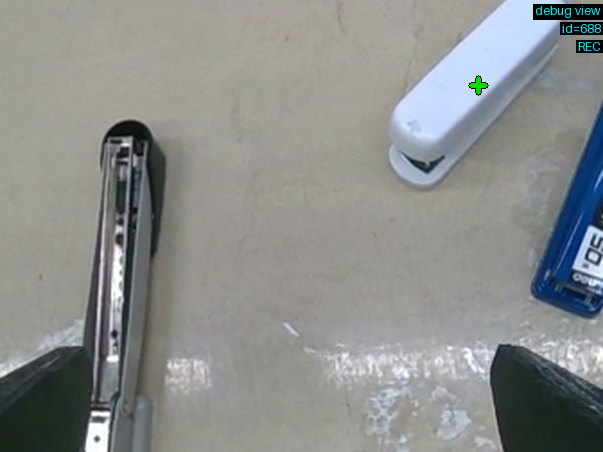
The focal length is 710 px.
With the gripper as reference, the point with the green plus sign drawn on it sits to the right.
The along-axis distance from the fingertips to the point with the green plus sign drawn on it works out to 18.3 cm.
